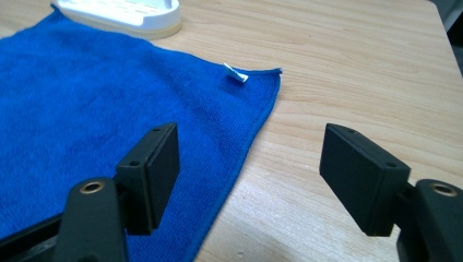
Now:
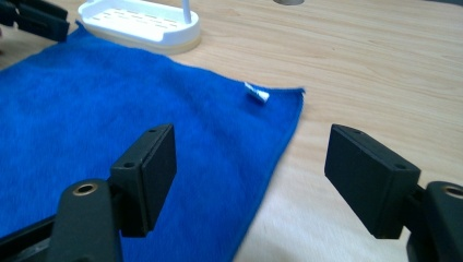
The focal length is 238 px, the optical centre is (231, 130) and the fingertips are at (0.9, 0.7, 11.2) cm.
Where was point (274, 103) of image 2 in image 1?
[253, 84]
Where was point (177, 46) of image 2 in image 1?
[158, 31]
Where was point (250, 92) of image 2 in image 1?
[230, 73]
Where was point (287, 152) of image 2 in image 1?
[265, 128]
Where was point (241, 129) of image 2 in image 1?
[221, 107]
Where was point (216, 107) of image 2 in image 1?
[196, 87]
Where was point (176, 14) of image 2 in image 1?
[156, 0]
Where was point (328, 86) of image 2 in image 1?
[304, 69]
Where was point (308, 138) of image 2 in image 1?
[284, 115]
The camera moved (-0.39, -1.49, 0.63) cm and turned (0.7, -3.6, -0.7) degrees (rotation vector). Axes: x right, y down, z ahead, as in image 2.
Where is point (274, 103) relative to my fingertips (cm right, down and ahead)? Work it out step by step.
Match in image 1: (253, 84)
Lens distortion: small
Without the rotation = (253, 84) rotated by (-0.7, 3.6, 0.7) degrees = (269, 87)
Shift in y = 87 − 103 = -16 px
Pixels from centre = 87 − 130 = -43 px
Depth = (focal length × move down − pixels from centre × move ahead) ÷ shift = (238 × (-1.49) − (-43) × 0.63) ÷ (-16) = (-354.62 − (-27.09)) ÷ (-16) = -327.53 ÷ (-16) = 20.5 cm
Right of the camera = (x − centre x) × depth ÷ focal length = (274 − 231) × 20.5 ÷ 238 = 3.7 cm
Down from the camera = (y − centre y) × depth ÷ focal length = (103 − 130) × 20.5 ÷ 238 = -2.3 cm
From the fingertips = (right, down, depth) − fingertips = (3.7, -2.3, 20.5) − (0.9, 0.7, 11.2) = (2.8, -3.0, 9.3) cm
Between the fingers? no
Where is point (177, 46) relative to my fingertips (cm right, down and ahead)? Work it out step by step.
Match in image 1: (158, 31)
Lens distortion: small
Without the rotation = (158, 31) rotated by (-0.7, 3.6, 0.7) degrees = (176, 35)
Shift in y = 35 − 46 = -11 px
Pixels from centre = 35 − 130 = -95 px
Depth = (focal length × move down − pixels from centre × move ahead) ÷ shift = (238 × (-1.49) − (-95) × 0.63) ÷ (-11) = (-354.62 − (-59.85)) ÷ (-11) = -294.77 ÷ (-11) = 26.8 cm
Right of the camera = (x − centre x) × depth ÷ focal length = (177 − 231) × 26.8 ÷ 238 = -6.1 cm
Down from the camera = (y − centre y) × depth ÷ focal length = (46 − 130) × 26.8 ÷ 238 = -9.5 cm
From the fingertips = (right, down, depth) − fingertips = (-6.1, -9.5, 26.8) − (0.9, 0.7, 11.2) = (-7.0, -10.2, 15.6) cm
Between the fingers? no
